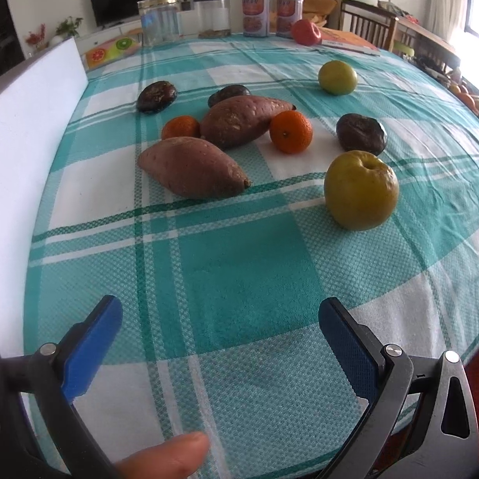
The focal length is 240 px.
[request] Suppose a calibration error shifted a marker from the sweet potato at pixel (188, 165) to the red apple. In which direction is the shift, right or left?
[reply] right
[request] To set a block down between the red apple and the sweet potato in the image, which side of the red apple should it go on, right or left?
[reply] left
